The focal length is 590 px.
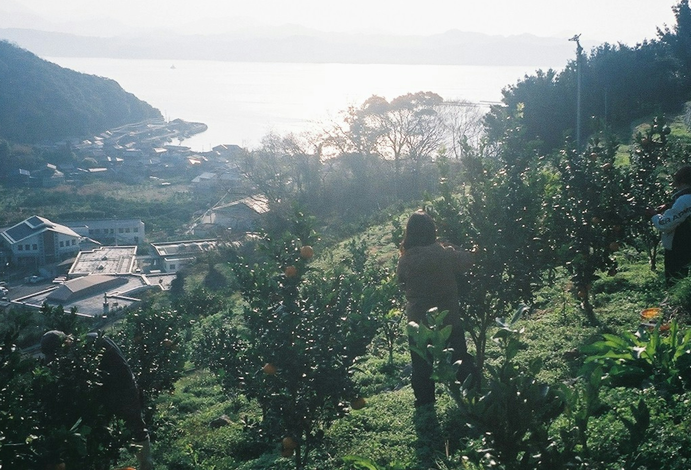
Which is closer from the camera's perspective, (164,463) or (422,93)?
(164,463)

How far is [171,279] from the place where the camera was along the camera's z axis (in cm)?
3900

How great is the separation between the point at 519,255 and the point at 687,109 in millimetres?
24481

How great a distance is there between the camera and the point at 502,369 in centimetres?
256

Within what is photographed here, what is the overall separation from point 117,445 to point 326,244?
22.5 metres

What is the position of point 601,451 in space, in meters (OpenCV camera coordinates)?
(1.28, 1.08, 2.91)

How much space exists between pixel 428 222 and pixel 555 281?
171 inches

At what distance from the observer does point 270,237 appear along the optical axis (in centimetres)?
512

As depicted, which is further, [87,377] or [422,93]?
[422,93]

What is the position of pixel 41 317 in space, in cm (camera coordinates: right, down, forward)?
(-786, 214, 1557)

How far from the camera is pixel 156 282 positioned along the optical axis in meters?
38.8

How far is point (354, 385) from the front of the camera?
528 cm

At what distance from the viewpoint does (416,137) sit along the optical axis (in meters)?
41.7

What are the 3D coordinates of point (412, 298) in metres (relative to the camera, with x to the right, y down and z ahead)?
(0.60, 0.57, 5.31)

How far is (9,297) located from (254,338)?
4018 centimetres

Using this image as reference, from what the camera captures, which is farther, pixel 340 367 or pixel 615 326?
pixel 615 326

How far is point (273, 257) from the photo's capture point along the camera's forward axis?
514cm

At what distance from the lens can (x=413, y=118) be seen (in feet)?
136

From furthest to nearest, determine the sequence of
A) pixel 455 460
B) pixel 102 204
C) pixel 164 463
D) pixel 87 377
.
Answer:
1. pixel 102 204
2. pixel 164 463
3. pixel 87 377
4. pixel 455 460

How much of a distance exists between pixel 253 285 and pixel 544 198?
10.2ft

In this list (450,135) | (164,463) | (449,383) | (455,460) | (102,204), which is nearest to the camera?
(449,383)

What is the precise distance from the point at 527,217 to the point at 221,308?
17378mm

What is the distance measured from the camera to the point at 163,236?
2084 inches
